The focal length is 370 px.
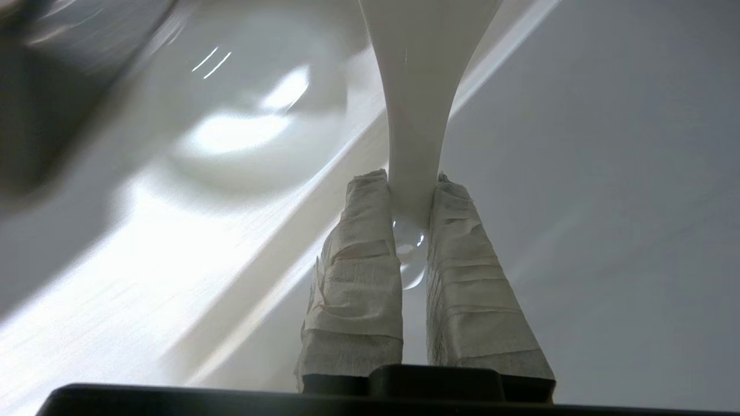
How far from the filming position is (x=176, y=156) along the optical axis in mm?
251

